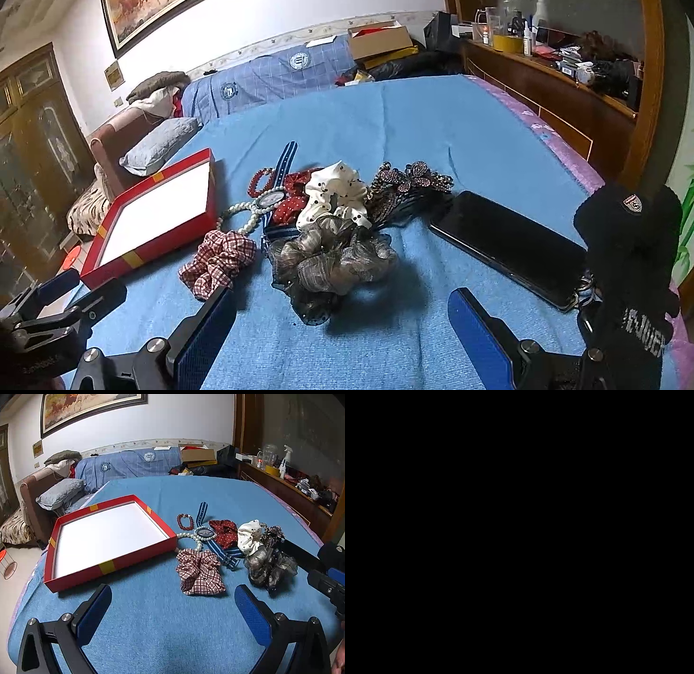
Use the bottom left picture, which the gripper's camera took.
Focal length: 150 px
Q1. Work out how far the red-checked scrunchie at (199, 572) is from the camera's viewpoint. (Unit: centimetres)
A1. 23 cm

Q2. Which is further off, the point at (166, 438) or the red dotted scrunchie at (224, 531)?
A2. the point at (166, 438)

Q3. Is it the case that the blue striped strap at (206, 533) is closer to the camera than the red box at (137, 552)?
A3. nope

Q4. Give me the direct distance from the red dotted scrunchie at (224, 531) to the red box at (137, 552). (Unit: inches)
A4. 8 in

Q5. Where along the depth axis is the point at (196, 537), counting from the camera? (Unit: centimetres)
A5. 32 cm

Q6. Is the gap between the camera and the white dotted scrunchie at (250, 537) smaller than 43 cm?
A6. yep

